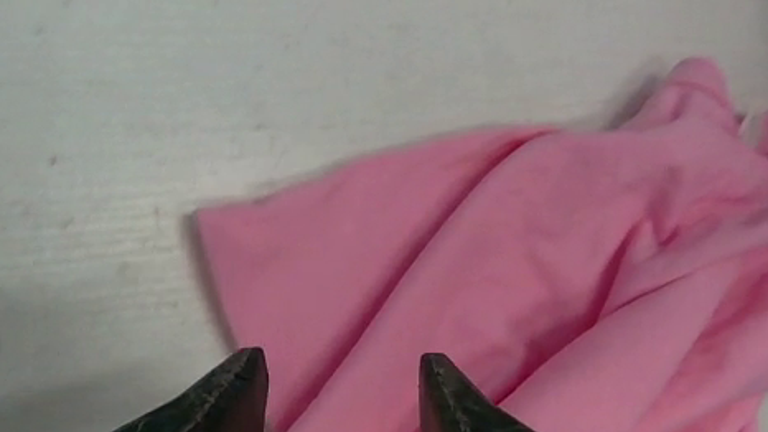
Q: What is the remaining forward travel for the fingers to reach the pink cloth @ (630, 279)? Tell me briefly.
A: Close to 4.0 in.
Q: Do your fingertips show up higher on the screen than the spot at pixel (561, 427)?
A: Yes.
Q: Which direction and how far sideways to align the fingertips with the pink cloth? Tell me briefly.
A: It's 4.8 in right.
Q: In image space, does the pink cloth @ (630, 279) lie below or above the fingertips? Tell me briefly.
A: The pink cloth @ (630, 279) appears above the fingertips in the 2D image.
